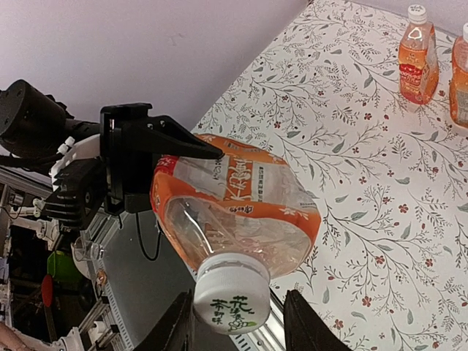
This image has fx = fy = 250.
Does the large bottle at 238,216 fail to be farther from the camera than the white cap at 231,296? no
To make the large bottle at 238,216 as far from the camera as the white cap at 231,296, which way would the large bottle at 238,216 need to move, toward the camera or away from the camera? toward the camera
